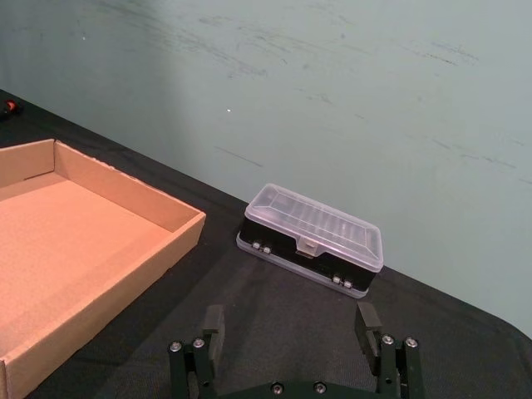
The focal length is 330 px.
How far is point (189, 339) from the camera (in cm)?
24.9
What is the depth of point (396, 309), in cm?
37.5
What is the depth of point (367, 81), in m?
0.599
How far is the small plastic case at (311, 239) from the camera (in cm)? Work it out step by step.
Actual size ≈ 15.3 cm
Edge pixels: (244, 211), (380, 268)
Apparent size = √((380 - 244)² + (268 - 211)²) = 147 px
Depth = focal length × actual size / apparent size = 330 × 15.3 / 147 = 34.3 cm
